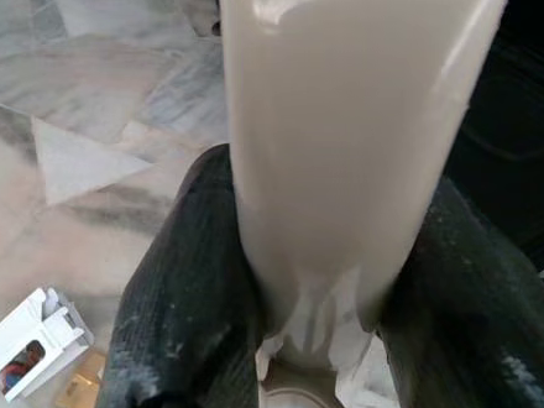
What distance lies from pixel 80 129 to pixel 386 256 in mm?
1094

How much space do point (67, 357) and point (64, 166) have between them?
16.00 inches

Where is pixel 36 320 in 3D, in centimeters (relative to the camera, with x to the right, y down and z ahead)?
(-36.0, 17.8, 75.5)

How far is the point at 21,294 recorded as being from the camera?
83.7 centimetres

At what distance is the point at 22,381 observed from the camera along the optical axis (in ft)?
2.39

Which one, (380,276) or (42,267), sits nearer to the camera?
(380,276)

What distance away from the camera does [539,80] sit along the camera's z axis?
2.909ft

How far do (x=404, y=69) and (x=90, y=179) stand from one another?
3.239 ft

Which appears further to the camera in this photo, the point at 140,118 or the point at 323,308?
the point at 140,118

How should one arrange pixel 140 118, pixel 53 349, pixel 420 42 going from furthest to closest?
pixel 140 118 > pixel 53 349 > pixel 420 42

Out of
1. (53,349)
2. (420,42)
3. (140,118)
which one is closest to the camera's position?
(420,42)

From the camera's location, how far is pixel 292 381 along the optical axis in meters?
0.08

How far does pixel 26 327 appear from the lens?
753mm

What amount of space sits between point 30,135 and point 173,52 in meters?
0.40

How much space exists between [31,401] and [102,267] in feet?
0.76

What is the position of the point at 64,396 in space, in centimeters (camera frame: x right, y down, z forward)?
(-30.9, 28.6, 74.5)

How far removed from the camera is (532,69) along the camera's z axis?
2.951 ft

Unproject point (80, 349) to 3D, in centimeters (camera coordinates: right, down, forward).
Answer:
(-29.7, 22.5, 77.5)

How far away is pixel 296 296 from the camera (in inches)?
2.61

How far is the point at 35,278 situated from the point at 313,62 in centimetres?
90.3

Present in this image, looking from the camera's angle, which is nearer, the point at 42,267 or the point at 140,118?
the point at 42,267

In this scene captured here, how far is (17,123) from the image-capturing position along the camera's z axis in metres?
1.06

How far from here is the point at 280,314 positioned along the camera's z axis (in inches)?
2.79
